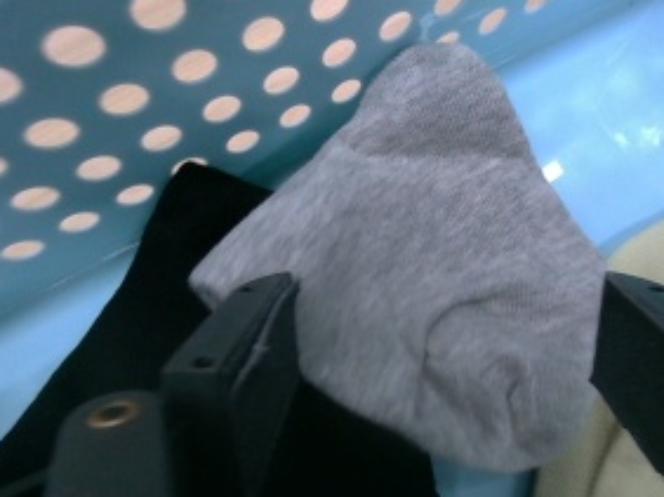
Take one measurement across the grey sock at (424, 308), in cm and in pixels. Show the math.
True span ≈ 6.5 cm
Opposite edges: (338, 401), (545, 182)
Span in pixels = sqrt((545 - 338)^2 + (401 - 182)^2) = 301 px
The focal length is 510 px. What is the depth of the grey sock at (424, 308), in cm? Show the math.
Distance from the camera = focal length * true span / span in pixels = 510 * 6.5 / 301 = 11.0 cm
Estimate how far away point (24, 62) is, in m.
0.084
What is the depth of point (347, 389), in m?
0.102
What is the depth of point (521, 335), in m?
0.102
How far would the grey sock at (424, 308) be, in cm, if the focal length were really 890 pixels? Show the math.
Distance from the camera = focal length * true span / span in pixels = 890 * 6.5 / 301 = 19.2 cm
